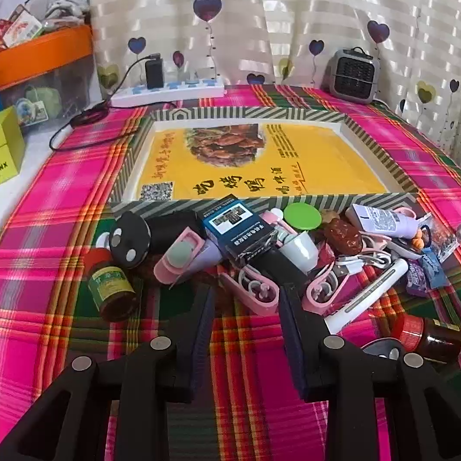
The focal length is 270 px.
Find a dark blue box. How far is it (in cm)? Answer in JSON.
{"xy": [237, 233], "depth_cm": 18.7}
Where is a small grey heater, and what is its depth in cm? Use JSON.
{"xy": [354, 72], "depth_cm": 53.4}
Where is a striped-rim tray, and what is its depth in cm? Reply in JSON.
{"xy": [246, 114], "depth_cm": 40.2}
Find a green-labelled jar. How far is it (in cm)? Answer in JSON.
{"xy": [112, 289], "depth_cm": 16.5}
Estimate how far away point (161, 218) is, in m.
0.211
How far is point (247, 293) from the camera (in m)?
0.182
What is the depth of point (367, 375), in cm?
6.1
